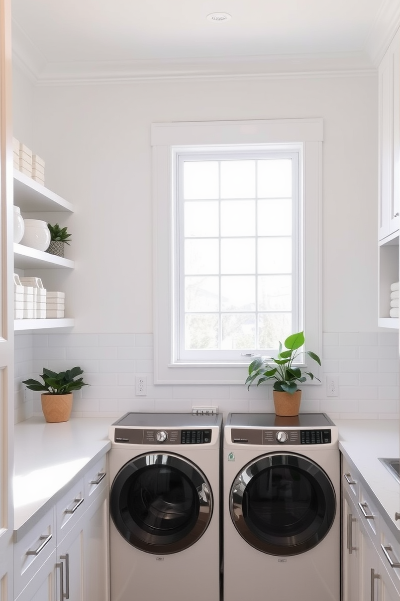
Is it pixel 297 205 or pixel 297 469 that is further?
pixel 297 205

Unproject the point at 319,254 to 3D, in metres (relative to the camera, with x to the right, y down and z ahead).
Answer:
(0.67, -0.26, 3.24)

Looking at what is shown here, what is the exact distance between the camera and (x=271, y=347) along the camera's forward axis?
134 inches

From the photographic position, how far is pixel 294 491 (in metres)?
2.72

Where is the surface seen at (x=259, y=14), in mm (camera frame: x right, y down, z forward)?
(284, -1348, 2786)

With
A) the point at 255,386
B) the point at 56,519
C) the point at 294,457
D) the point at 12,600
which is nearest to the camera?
the point at 12,600

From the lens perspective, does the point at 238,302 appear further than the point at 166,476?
Yes

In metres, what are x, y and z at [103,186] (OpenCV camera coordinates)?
(-0.55, -0.65, 3.36)

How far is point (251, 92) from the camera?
3309mm

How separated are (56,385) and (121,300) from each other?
60 cm

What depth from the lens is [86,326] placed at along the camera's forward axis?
132 inches

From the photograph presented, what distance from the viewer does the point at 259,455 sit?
273 centimetres

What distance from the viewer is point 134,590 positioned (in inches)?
108

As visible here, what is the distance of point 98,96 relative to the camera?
337 centimetres

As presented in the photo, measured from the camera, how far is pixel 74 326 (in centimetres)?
335

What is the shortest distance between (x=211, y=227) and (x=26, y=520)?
2178 mm

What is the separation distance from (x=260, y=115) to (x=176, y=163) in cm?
55

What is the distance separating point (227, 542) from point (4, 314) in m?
1.81

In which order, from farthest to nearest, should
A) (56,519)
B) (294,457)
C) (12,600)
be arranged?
(294,457), (56,519), (12,600)

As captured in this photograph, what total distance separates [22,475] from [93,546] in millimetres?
578

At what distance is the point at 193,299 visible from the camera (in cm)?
344

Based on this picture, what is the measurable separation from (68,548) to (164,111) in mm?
2360

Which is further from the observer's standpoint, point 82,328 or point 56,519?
point 82,328
